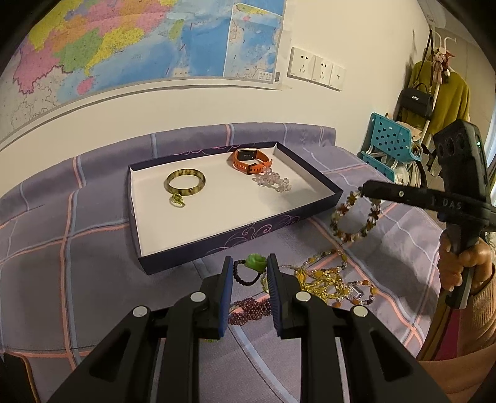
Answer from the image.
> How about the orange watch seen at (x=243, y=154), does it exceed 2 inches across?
Yes.
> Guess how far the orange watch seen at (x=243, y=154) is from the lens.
Approx. 34.9 centimeters.
